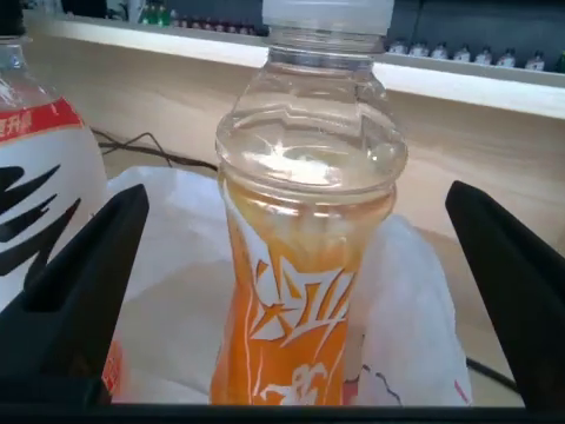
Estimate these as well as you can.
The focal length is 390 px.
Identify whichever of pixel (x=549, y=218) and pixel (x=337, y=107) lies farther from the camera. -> pixel (x=549, y=218)
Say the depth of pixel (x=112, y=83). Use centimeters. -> 58.1 cm
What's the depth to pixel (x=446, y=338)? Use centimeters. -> 16.5 cm
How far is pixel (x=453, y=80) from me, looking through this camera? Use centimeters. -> 28.3 cm
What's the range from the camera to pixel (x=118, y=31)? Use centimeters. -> 43.1 cm
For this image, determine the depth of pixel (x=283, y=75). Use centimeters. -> 12.5 cm
